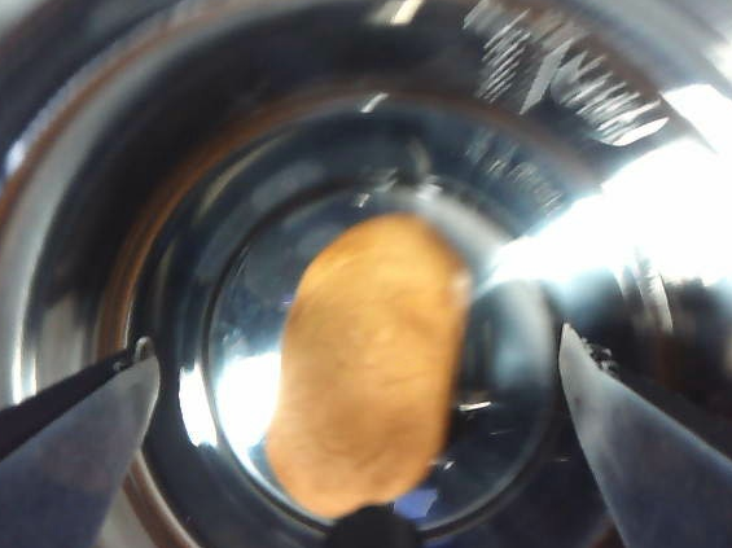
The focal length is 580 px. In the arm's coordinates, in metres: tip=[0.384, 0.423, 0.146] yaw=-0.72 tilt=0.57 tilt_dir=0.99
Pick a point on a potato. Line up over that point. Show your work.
Potato: pixel (369, 360)
Going straight down, the gripper lands at: (370, 356)
Offset right in the image ≈ 0.000 m
Offset up in the image ≈ -0.001 m
Image right, in the arm's axes = (cos(yaw), sin(yaw)) = (cos(-0.72), sin(-0.72)) = (0.752, -0.659)
Image up, in the arm's axes = (-sin(yaw), cos(yaw)) = (0.659, 0.752)
Move = offset right × image right + offset up × image up = 0.000 × (0.752, -0.659) + (-0.001) × (0.659, 0.752) = (-0.001, -0.001) m
Target = tip + move = (0.384, 0.423) + (-0.001, -0.001) = (0.383, 0.422) m
Distance to move = √((-0.001)² + (-0.001)²) = 0.001 m
Lined up before moving (within 0.02 m)? 0.001 < 0.02, so yes
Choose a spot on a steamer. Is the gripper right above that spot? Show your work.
Steamer: pixel (588, 101)
Going straight down, the gripper lands at: (370, 356)
Offset right in the image ≈ 0.061 m
Offset up in the image ≈ 0.073 m
Image right, in the arm's axes = (cos(yaw), sin(yaw)) = (cos(-0.72), sin(-0.72)) = (0.752, -0.659)
Image up, in the arm's axes = (-sin(yaw), cos(yaw)) = (0.659, 0.752)
Move = offset right × image right + offset up × image up = 0.061 × (0.752, -0.659) + 0.073 × (0.659, 0.752) = (0.094, 0.015) m
Target = tip + move = (0.384, 0.423) + (0.094, 0.015) = (0.478, 0.438) m
Distance to move = √(0.094² + 0.015²) = 0.095 m
Lined up (within 0.02 m)? 0.095 ≥ 0.02, so no
